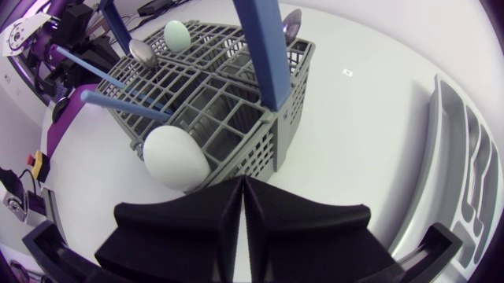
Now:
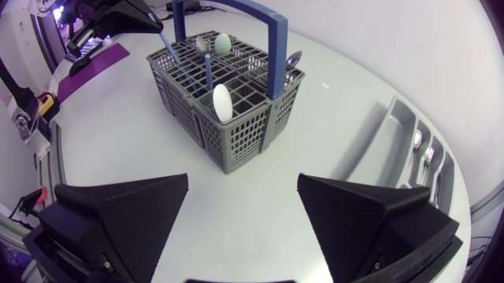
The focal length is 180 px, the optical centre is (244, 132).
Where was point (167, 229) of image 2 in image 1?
on the gripper
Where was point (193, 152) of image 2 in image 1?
hidden
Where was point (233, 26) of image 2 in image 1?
[212, 13]
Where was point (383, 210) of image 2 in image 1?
on the gripper
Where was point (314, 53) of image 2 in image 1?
[321, 25]
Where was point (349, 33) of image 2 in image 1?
out of view
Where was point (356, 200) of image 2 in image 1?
on the gripper
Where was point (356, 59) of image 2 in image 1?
[373, 23]
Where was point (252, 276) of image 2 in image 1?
out of view
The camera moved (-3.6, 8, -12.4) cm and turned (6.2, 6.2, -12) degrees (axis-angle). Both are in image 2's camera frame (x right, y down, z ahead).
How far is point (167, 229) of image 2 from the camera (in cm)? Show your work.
Same point in image 1: it moves with the camera, so can't triangulate
Estimated depth: about 7.2 cm
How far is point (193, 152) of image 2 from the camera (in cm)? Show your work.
Same point in image 1: hidden, so can't triangulate
Estimated depth: about 28.4 cm
